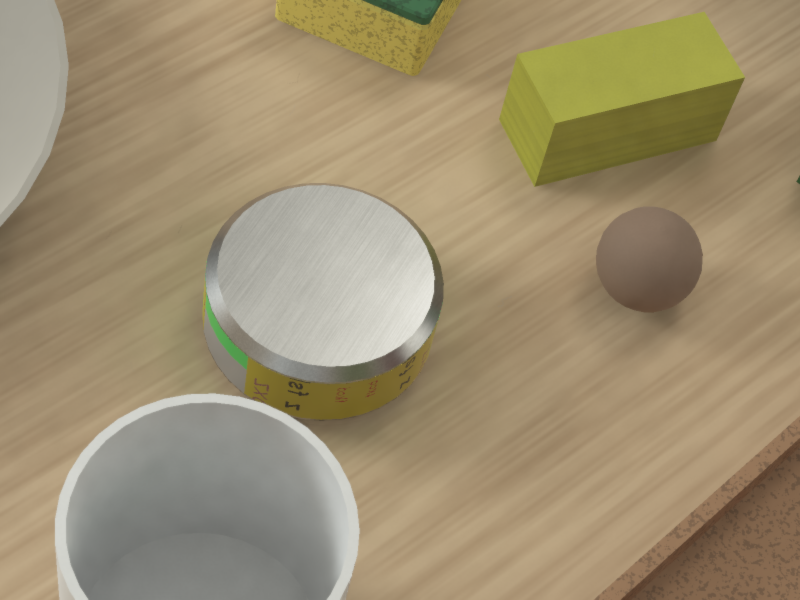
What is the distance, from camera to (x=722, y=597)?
0.604 metres

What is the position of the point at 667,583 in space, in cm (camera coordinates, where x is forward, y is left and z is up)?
(60.4, -9.2, -9.8)

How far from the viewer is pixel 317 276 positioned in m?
0.616

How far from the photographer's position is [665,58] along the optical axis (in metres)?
0.687

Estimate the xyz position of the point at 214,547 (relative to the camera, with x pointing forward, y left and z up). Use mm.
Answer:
(588, 62, -83)

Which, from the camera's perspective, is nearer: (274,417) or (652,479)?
(274,417)

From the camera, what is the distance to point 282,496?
55.1 centimetres

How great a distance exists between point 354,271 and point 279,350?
0.043m

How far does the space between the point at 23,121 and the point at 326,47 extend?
13.5 centimetres

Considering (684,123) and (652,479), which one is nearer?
(652,479)

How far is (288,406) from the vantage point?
24.16 inches

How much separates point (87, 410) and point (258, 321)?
0.229ft

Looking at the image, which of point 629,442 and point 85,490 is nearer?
point 85,490

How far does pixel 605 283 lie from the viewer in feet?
2.143

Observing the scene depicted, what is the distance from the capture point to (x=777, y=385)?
2.160 feet

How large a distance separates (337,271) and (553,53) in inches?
5.28

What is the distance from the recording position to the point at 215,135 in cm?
68.8
